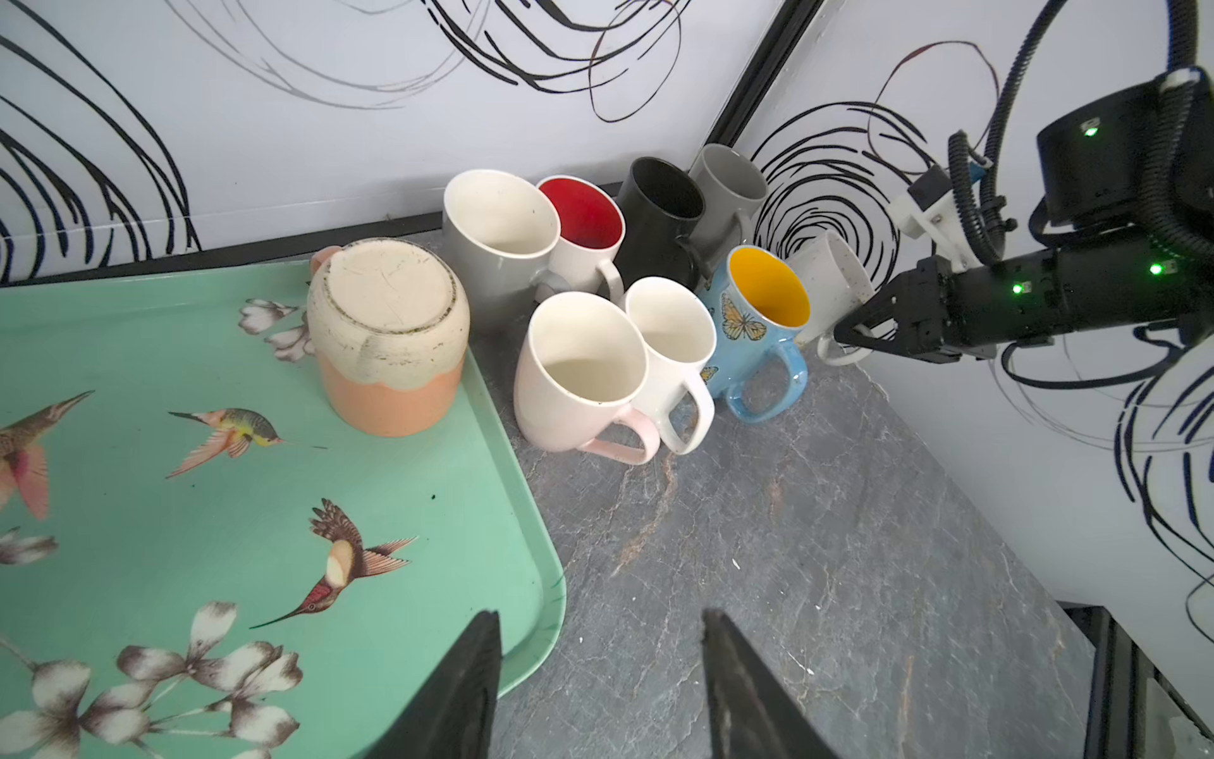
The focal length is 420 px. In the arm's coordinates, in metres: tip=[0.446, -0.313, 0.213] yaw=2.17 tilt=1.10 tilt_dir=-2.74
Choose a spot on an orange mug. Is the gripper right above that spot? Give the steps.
Orange mug: at (386, 293)
Going straight down, the gripper lands at: (480, 665)
Offset right in the image ≈ -0.090 m
Offset up in the image ≈ 0.161 m
Image right, in the arm's axes = (cos(yaw), sin(yaw)) = (cos(2.17), sin(2.17)) = (-0.564, 0.826)
Image up, in the arm's axes = (-sin(yaw), cos(yaw)) = (-0.826, -0.564)
Move = offset right * image right + offset up * image up = -0.090 * (-0.564, 0.826) + 0.161 * (-0.826, -0.564) = (-0.082, -0.165) m
Goal = tip + move = (0.446, -0.313) + (-0.082, -0.165) = (0.364, -0.478) m
Distance to move = sqrt((-0.082)^2 + (-0.165)^2) = 0.184 m
Lined up (within 0.02 m)? 0.184 >= 0.02, so no
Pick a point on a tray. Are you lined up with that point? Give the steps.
Tray: at (158, 549)
Going straight down, the gripper lands at: (480, 665)
Offset right in the image ≈ -0.174 m
Offset up in the image ≈ 0.046 m
Image right, in the arm's axes = (cos(yaw), sin(yaw)) = (cos(2.17), sin(2.17)) = (-0.564, 0.826)
Image up, in the arm's axes = (-sin(yaw), cos(yaw)) = (-0.826, -0.564)
Move = offset right * image right + offset up * image up = -0.174 * (-0.564, 0.826) + 0.046 * (-0.826, -0.564) = (0.060, -0.170) m
Goal = tip + move = (0.446, -0.313) + (0.060, -0.170) = (0.506, -0.483) m
Distance to move = sqrt(0.060^2 + (-0.170)^2) = 0.180 m
Lined up (within 0.02 m)? 0.180 >= 0.02, so no
